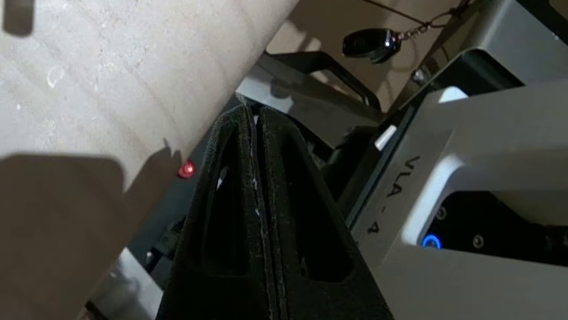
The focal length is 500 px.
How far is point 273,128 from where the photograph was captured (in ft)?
0.374

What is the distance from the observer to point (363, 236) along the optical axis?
342 millimetres

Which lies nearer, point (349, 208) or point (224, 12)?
point (224, 12)

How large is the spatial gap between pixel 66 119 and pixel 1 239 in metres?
0.045

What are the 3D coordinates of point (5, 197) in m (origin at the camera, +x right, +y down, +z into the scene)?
(-0.093, 0.013, 0.157)

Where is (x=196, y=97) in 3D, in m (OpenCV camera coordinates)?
(-0.034, -0.025, 0.192)

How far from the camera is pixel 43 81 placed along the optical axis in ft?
0.535

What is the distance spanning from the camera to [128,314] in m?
0.621

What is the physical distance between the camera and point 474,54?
0.390 meters

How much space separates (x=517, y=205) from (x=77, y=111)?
0.334 m

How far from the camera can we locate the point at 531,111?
0.949ft

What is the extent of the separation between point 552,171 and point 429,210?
0.220 feet

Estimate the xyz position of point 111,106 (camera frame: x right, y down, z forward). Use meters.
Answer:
(-0.062, -0.019, 0.174)

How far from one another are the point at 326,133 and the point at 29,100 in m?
0.652

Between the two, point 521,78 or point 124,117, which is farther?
point 521,78

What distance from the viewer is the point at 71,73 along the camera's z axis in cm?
16.8

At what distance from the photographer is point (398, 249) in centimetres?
30.7

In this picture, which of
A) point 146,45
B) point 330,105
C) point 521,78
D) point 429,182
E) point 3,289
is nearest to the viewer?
point 3,289

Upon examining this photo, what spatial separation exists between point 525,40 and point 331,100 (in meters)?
0.425

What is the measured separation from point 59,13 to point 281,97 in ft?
1.915

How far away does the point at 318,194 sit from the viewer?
0.101m

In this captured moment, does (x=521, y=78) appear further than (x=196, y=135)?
Yes

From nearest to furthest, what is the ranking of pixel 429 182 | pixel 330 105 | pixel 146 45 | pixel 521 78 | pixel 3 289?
pixel 3 289, pixel 146 45, pixel 429 182, pixel 521 78, pixel 330 105
